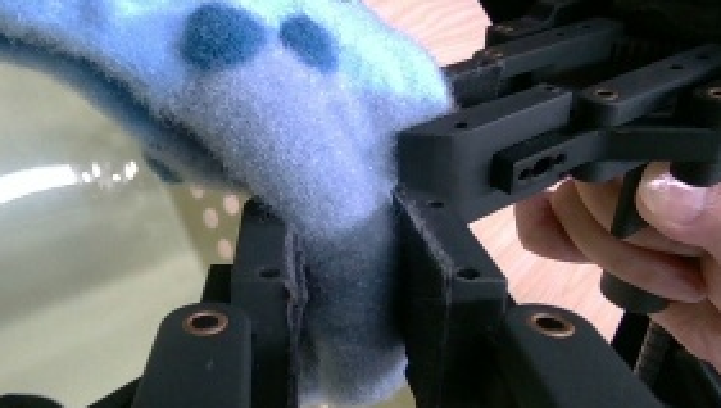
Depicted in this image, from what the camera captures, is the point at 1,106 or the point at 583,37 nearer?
the point at 583,37

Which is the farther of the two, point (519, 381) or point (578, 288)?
point (578, 288)

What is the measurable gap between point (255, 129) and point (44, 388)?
161 mm

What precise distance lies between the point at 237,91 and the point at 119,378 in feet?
0.55

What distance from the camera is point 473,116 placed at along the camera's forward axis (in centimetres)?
10.5

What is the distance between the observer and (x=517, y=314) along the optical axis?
72 millimetres

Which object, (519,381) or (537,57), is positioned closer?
(519,381)

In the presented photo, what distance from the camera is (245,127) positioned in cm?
8.7

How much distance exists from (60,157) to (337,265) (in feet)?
0.61

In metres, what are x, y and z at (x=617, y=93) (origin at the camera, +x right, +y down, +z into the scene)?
(0.057, -0.025, 0.133)

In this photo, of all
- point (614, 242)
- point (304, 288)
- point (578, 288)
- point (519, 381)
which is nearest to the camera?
point (519, 381)

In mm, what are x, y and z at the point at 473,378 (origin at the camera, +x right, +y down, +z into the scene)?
(15, 23, 77)

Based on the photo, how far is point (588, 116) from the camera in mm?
126

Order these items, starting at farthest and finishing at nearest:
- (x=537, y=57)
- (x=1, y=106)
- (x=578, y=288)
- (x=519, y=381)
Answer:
(x=578, y=288) > (x=1, y=106) > (x=537, y=57) > (x=519, y=381)

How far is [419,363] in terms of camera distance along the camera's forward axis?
0.09 m

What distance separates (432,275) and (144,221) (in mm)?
195

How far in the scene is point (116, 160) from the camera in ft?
0.80

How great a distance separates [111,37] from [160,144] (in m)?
0.02

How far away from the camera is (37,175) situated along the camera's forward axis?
0.703 ft

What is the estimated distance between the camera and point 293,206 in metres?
0.09

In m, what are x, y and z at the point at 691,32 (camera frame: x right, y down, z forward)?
(0.086, -0.045, 0.155)

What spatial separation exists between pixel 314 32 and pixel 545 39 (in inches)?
3.57

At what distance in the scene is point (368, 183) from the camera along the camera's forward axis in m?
0.10
